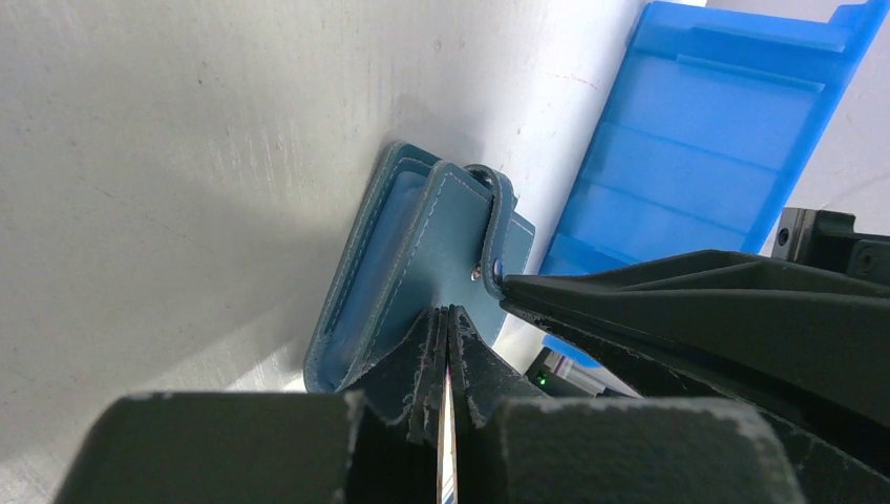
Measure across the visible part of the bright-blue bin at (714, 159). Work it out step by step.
Actual size ~ 11.4 cm
Edges: (609, 95), (802, 171)
Size in pixels = sqrt((802 - 609)**2 + (171 - 95)**2) = 207 px
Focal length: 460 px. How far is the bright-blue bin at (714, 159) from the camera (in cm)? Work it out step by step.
Distance = focal length * actual size / size in pixels = 460 * 11.4 / 207 = 25.3 cm
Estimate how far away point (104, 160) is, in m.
0.07
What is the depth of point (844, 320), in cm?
8.6
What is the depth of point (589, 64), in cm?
23.1
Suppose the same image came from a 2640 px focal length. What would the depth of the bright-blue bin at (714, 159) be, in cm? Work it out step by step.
Distance = focal length * actual size / size in pixels = 2640 * 11.4 / 207 = 145.4 cm
